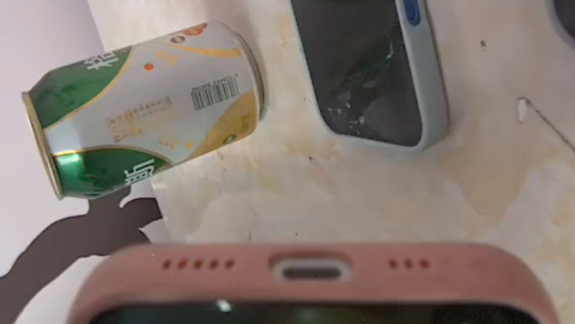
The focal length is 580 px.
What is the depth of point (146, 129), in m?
0.283
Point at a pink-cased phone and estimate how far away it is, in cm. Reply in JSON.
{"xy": [154, 275], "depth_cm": 8.1}
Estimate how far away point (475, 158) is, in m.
0.190
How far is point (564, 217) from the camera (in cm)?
16.6
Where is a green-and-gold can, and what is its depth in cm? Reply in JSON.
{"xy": [154, 103], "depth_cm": 28.5}
